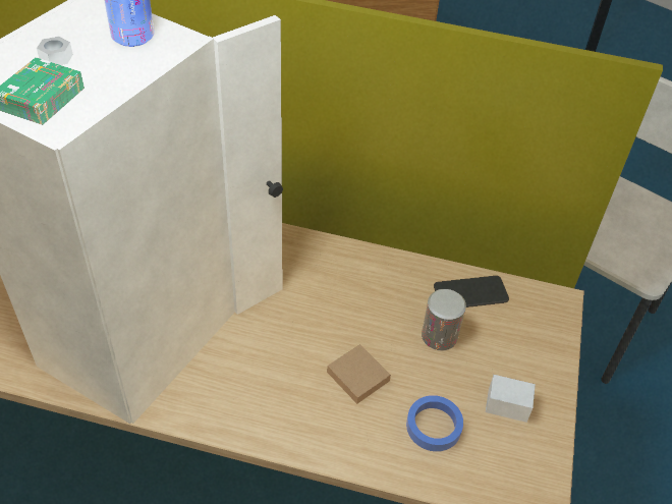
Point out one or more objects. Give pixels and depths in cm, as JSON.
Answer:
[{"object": "box", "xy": [358, 374], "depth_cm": 150.4}, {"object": "phone", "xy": [478, 290], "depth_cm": 167.6}]

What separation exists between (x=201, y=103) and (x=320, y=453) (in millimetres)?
644

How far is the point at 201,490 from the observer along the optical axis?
2273 millimetres

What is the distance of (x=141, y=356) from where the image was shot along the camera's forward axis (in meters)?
1.363

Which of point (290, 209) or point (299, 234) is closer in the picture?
point (299, 234)

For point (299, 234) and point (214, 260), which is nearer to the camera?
point (214, 260)

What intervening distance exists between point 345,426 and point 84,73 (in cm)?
76.1

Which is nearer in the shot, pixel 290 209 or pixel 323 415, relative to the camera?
pixel 323 415

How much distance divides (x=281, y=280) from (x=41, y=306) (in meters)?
0.491

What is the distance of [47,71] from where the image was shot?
1.030 m

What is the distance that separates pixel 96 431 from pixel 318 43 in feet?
4.605

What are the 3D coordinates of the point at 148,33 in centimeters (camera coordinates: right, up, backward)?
(-26.3, 30.7, -111.9)

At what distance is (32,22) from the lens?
3.780 feet

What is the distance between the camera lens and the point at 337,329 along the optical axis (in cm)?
160.2

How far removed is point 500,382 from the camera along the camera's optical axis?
1472mm

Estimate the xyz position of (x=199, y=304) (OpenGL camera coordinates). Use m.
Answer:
(-0.250, -0.097, -1.468)

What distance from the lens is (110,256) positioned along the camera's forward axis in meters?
1.159

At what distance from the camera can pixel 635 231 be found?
239.7 centimetres
